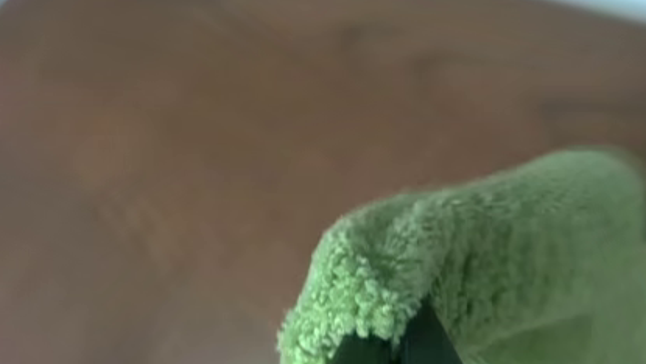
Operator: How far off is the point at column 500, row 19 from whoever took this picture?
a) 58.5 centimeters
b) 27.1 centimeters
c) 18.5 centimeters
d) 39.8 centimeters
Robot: d)
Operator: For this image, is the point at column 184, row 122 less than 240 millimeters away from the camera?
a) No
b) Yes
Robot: a)
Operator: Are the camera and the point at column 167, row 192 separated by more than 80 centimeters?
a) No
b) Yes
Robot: a)
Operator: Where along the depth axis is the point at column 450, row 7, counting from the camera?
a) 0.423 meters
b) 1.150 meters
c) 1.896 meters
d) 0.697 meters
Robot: a)
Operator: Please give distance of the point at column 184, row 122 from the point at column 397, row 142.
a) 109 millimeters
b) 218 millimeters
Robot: b)
